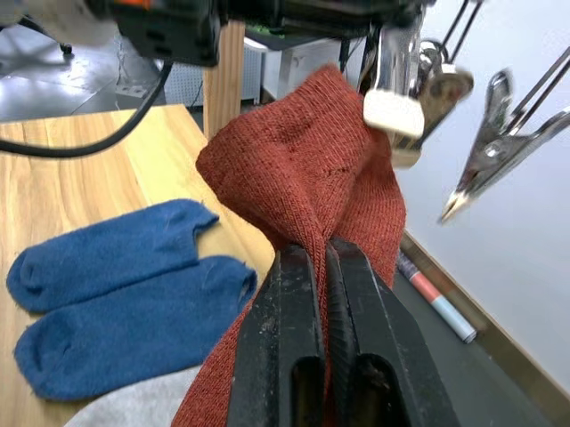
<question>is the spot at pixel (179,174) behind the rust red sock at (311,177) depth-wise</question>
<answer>Yes.</answer>
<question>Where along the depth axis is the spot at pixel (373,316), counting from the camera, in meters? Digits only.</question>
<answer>0.066</answer>
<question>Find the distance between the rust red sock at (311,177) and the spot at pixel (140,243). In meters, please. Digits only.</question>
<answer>0.269</answer>
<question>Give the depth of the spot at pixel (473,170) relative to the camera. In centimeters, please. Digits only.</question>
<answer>13.8</answer>
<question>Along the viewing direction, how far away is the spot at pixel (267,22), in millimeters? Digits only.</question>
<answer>125</answer>
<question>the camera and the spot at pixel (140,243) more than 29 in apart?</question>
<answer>No.</answer>
